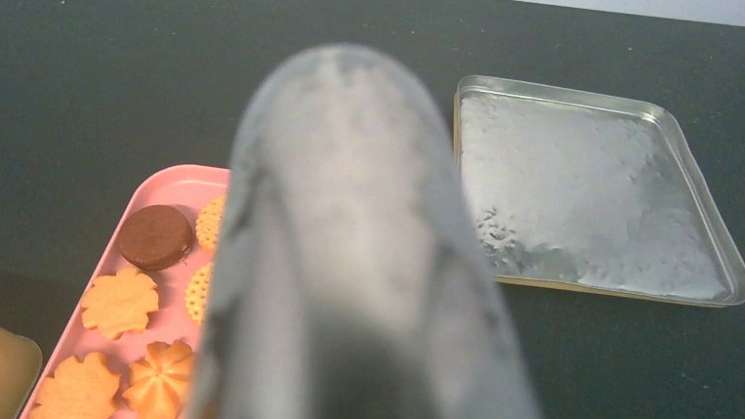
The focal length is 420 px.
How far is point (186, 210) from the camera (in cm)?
29.4
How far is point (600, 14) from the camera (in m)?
0.449
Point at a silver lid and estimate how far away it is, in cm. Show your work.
Location: (600, 186)
Edges: (461, 175), (715, 206)
Span in the image = sqrt((715 - 461)^2 + (206 - 175)^2) = 256 px
True span: about 18.0 cm
Depth = focal length * true span / span in the image = 420 * 18.0 / 256 = 29.5 cm
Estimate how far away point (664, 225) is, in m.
0.297
